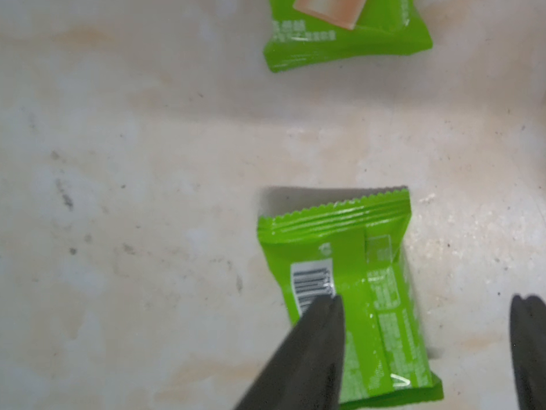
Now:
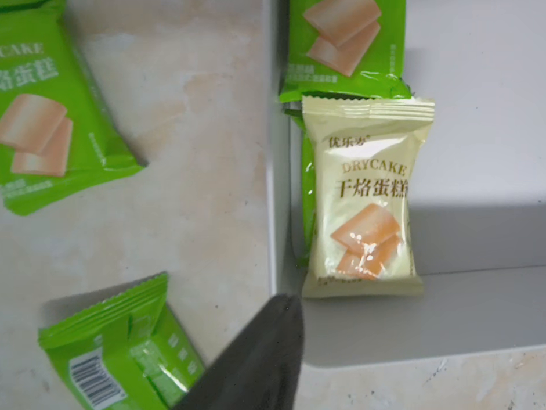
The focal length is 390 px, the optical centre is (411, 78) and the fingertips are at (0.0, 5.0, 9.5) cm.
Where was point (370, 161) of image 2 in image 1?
out of view
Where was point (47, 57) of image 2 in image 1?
out of view
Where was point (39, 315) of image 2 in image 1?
[255, 200]
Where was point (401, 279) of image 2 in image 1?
out of view
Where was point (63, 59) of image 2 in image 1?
out of view
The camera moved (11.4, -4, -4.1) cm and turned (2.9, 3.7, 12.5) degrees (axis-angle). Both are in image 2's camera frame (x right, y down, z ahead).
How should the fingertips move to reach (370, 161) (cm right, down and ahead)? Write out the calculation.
Match in image 1: out of view, so can't triangulate
Depth by eye ≈ 15.9 cm
Right of the camera ≈ -1.6 cm
Down from the camera ≈ 3.2 cm
Offset = (right, down, depth) − fingertips = (-1.6, 3.2, 15.9) − (0.0, 5.0, 9.5) = (-1.6, -1.8, 6.4) cm
Is that point where the fingertips would close? no
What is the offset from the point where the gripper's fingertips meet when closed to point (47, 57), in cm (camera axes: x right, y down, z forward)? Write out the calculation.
Match in image 1: out of view, so can't triangulate
Depth by eye ≈ 15.2 cm
Right of the camera = (x − centre x) × depth / focal length = (47 − 411) × 15.2 / 390 = -14.2 cm
Down from the camera = (y − centre y) × depth / focal length = (57 − 78) × 15.2 / 390 = -0.8 cm
Offset = (right, down, depth) − fingertips = (-14.2, -0.8, 15.2) − (0.0, 5.0, 9.5) = (-14.2, -5.8, 5.7) cm
Is that point where the fingertips would close? no
